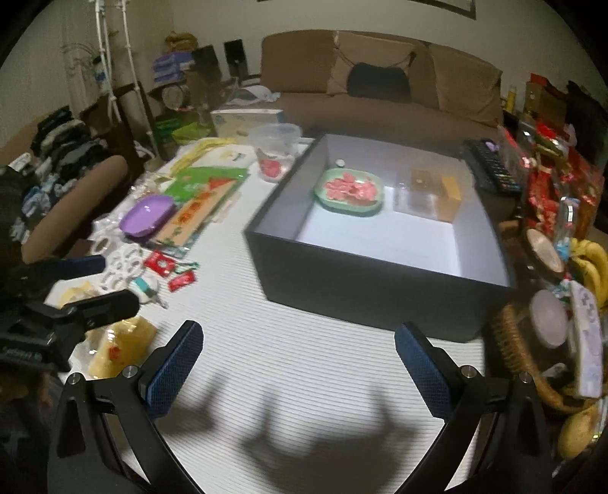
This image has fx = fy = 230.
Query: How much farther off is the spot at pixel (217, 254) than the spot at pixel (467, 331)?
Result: 0.155 metres
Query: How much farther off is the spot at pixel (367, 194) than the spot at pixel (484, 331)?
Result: 0.165 metres
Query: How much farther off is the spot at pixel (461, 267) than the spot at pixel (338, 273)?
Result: 0.093 metres
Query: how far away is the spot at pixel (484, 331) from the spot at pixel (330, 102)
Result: 1.253 metres
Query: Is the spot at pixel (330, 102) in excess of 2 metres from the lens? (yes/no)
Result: no
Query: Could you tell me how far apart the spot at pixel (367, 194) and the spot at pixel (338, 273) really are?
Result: 0.237 metres
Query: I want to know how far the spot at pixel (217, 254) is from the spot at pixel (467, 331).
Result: 0.374 metres
